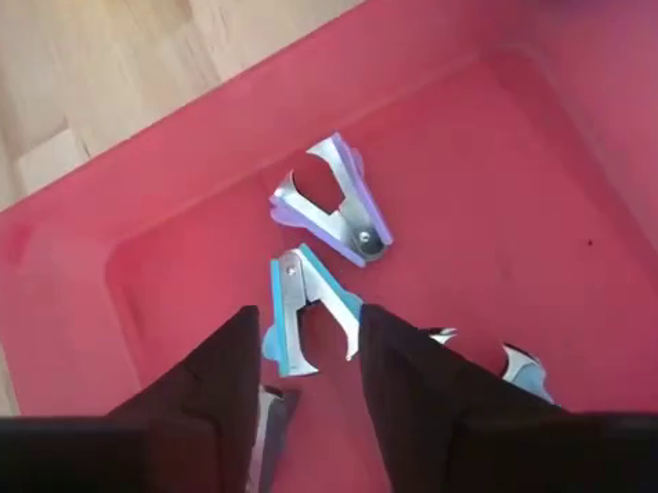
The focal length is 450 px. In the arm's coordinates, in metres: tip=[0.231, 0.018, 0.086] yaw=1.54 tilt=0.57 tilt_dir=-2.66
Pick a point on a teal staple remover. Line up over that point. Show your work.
Teal staple remover: pixel (306, 285)
Going straight down, the gripper lands at: (358, 315)
Gap right in the picture ≈ -0.020 m
Gap up in the picture ≈ 0.012 m
Picture right, in the arm's axes = (cos(yaw), sin(yaw)) = (cos(1.54), sin(1.54)) = (0.031, 1.000)
Picture up, in the arm's axes = (-sin(yaw), cos(yaw)) = (-1.000, 0.031)
Move = gap right × picture right + gap up × picture up = -0.020 × (0.031, 1.000) + 0.012 × (-1.000, 0.031) = (-0.013, -0.020) m
New position = tip + move = (0.231, 0.018) + (-0.013, -0.020) = (0.218, -0.002) m
Distance to move = √((-0.013)² + (-0.020)²) = 0.024 m
Lined up already (within 0.02 m)? 0.024 ≥ 0.02, so no
